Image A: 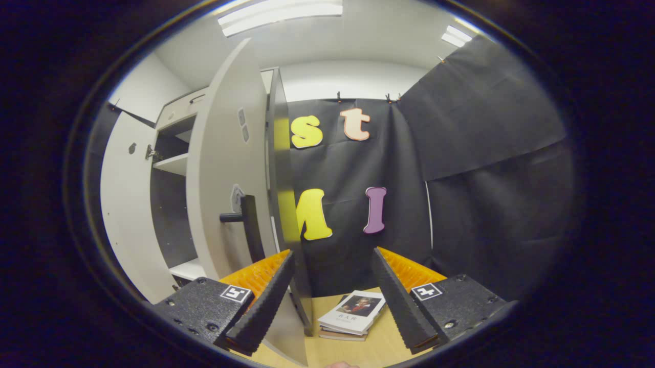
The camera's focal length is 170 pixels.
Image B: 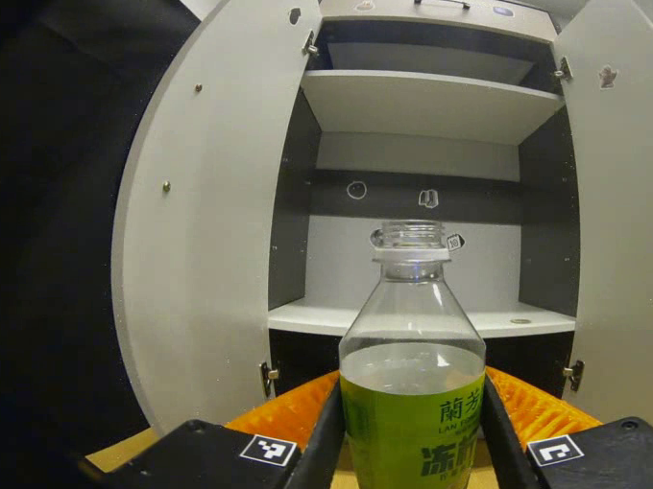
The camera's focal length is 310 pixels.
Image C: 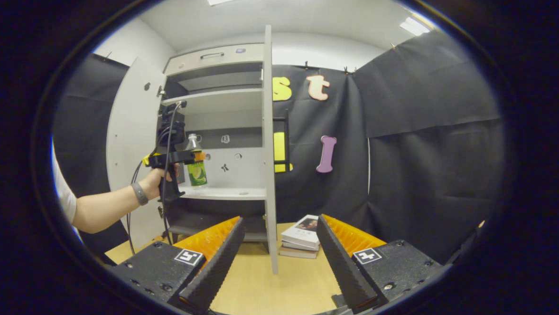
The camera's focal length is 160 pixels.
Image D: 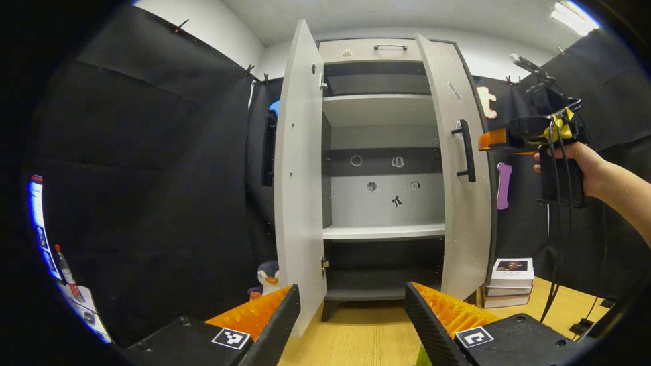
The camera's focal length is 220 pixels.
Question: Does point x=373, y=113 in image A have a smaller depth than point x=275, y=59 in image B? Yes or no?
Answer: No

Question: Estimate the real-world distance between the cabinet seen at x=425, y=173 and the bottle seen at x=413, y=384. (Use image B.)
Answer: 0.61 metres

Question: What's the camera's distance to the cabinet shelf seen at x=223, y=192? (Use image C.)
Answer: 0.59 metres

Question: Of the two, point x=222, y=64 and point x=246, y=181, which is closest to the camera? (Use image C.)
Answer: Point x=222, y=64

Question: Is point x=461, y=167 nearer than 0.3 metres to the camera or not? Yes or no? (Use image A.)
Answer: No

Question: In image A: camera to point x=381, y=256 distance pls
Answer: 0.12 metres

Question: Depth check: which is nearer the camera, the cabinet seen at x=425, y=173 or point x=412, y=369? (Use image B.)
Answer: Point x=412, y=369

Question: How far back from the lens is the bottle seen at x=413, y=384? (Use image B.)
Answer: 0.10 metres

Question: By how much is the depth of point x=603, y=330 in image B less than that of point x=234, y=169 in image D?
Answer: 0.84 metres

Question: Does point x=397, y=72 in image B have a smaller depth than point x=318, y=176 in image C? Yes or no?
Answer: Yes

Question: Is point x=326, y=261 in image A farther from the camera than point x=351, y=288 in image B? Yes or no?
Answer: Yes

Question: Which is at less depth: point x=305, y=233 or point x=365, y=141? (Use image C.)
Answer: Point x=305, y=233

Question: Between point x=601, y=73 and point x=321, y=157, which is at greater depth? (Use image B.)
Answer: Point x=321, y=157

